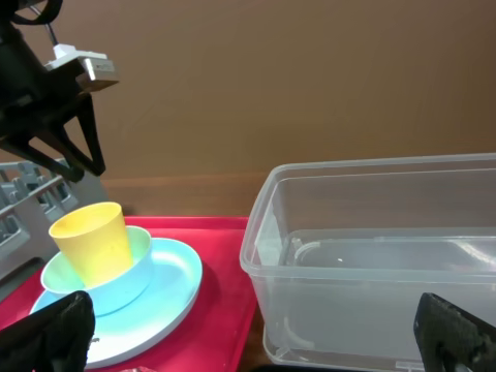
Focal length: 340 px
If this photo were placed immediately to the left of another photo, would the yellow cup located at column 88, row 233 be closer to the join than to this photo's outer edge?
no

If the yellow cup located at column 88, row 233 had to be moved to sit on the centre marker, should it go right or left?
right

